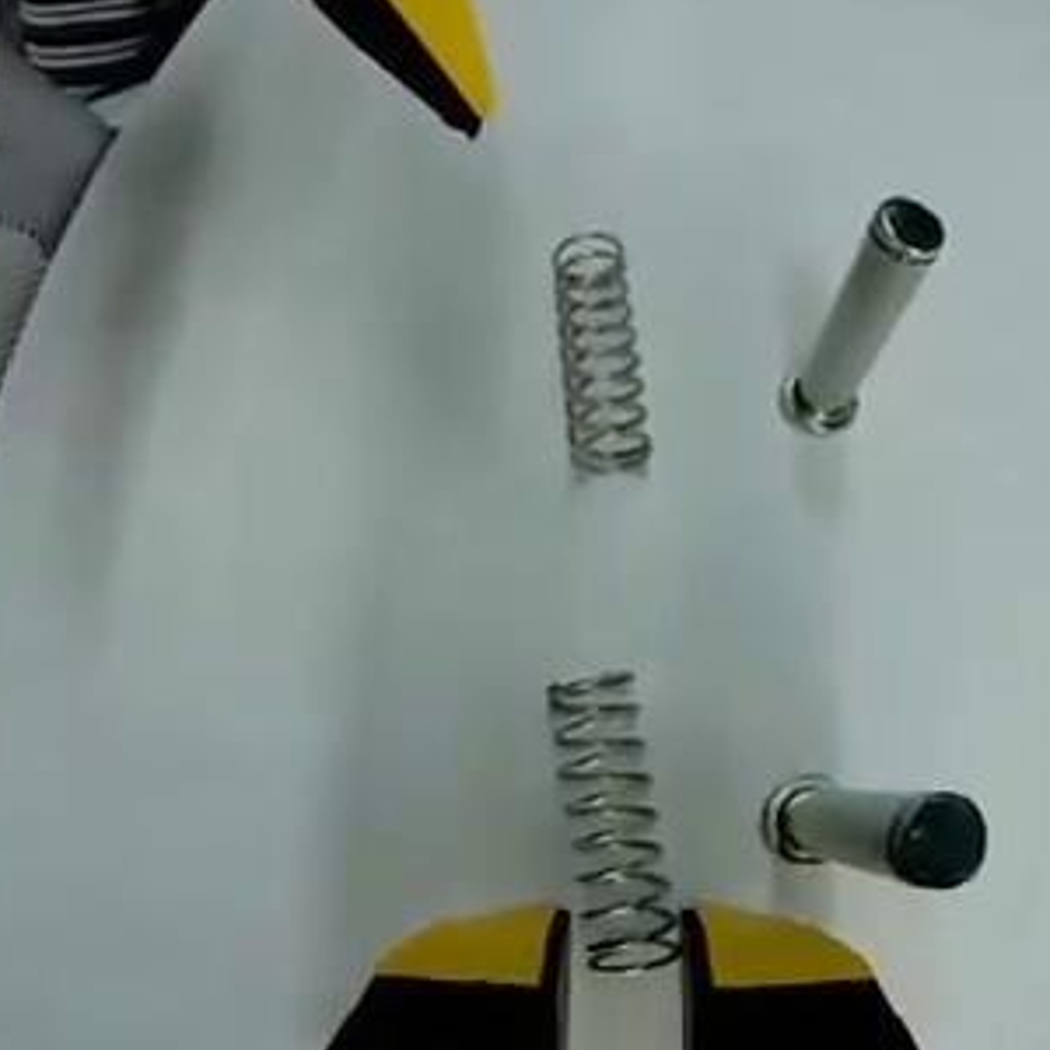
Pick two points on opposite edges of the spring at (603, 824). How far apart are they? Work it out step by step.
Real span ≈ 1.5 cm
Edges: (571, 830), (657, 816)
Span in the image = √((657 - 571)² + (830 - 816)²) = 87 px
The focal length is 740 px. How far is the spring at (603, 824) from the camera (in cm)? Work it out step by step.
Depth = focal length · real span / span in the image = 740 · 1.5 / 87 = 12.8 cm
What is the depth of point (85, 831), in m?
0.124
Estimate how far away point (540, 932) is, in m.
0.100
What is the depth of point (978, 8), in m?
0.201
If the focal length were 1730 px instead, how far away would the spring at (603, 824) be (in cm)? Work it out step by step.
Depth = focal length · real span / span in the image = 1730 · 1.5 / 87 = 29.8 cm
